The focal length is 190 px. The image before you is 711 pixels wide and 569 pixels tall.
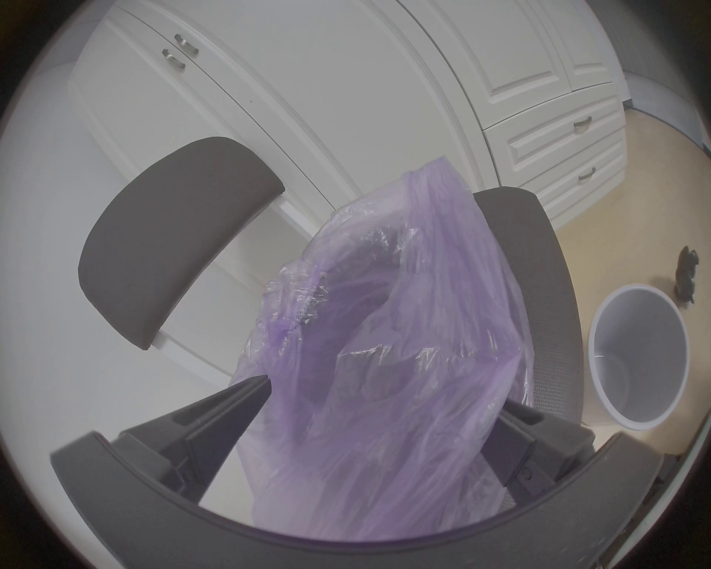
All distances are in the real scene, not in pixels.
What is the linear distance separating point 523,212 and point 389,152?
0.315 m

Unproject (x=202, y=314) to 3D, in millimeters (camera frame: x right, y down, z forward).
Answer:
(-547, 105, 573)

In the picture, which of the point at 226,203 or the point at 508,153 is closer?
the point at 226,203

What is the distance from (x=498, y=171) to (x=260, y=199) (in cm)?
55.6

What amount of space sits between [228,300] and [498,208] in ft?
2.520

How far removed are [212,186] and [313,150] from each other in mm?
218

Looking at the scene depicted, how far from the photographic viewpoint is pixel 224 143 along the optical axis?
270 mm

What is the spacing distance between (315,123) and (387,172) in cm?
18.8

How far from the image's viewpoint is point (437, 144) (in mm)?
343

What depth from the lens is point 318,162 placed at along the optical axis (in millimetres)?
371

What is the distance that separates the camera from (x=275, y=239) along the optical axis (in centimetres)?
48.2

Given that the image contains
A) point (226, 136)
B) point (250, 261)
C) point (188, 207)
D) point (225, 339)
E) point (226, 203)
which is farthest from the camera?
point (225, 339)

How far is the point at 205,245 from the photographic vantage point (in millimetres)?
249

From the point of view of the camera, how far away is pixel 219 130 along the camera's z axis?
296 millimetres

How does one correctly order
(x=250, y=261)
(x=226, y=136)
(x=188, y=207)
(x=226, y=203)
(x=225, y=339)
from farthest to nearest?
(x=225, y=339)
(x=250, y=261)
(x=226, y=136)
(x=226, y=203)
(x=188, y=207)

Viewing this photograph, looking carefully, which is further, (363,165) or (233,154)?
(363,165)

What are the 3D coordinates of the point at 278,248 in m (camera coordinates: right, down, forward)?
(-0.208, -0.101, 0.501)

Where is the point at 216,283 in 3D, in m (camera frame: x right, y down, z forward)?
(-0.465, -0.007, 0.563)

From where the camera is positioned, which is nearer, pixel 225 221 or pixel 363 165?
pixel 225 221

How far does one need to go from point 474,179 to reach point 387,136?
0.238 metres

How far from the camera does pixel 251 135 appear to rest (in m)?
0.317

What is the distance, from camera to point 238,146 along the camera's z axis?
0.288 meters

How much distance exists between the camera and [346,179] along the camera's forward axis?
15.69 inches
